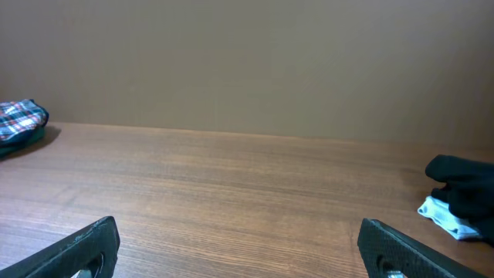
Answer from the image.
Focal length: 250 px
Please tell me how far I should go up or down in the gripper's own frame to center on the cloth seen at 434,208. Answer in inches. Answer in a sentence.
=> It's 6.8 in down.
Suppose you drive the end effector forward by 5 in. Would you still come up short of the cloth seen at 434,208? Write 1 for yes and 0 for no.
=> 1
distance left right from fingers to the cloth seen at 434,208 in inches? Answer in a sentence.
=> It comes to 10.9 in right.
